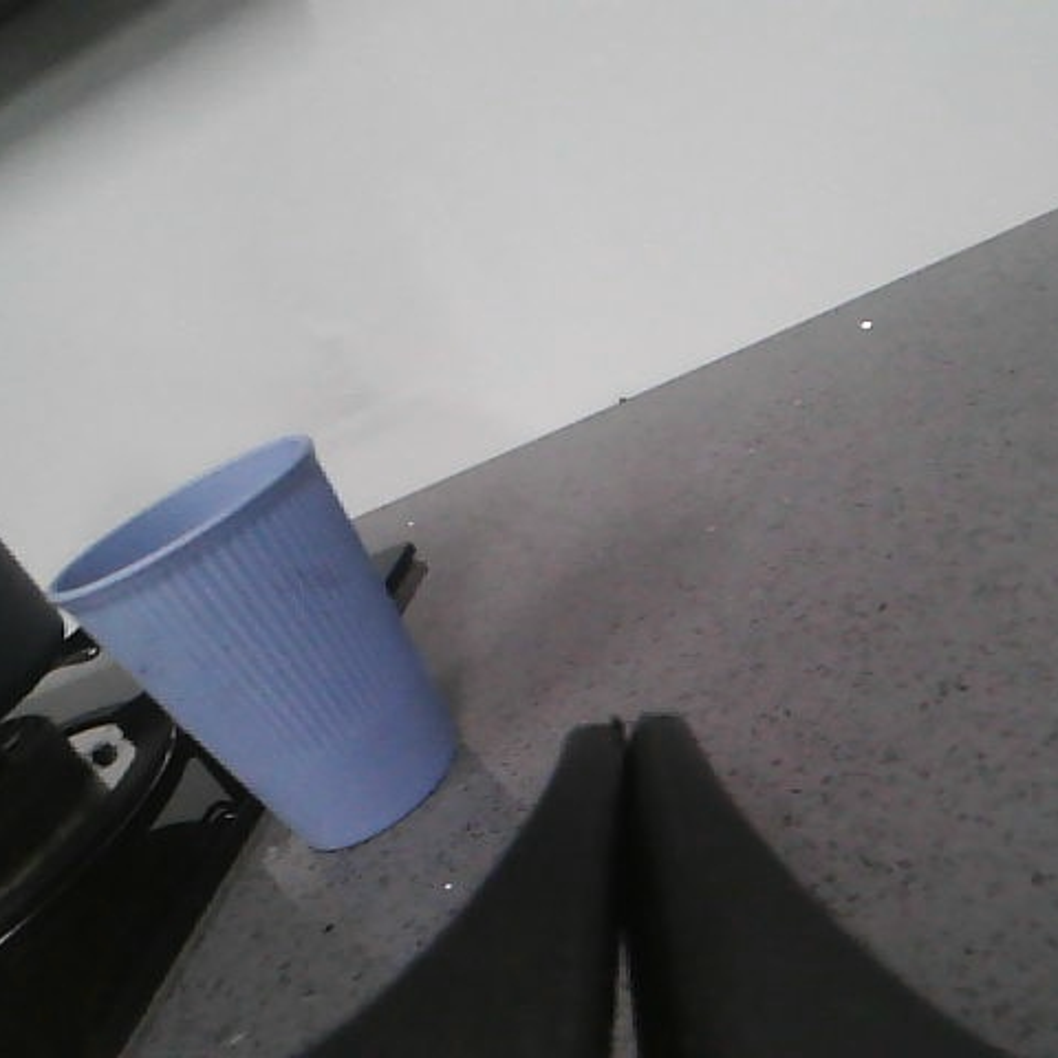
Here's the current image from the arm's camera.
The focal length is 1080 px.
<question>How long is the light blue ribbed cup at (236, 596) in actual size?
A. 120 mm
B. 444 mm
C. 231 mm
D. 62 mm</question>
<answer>A</answer>
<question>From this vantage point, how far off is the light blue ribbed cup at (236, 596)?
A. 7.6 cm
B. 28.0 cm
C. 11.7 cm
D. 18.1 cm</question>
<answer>B</answer>
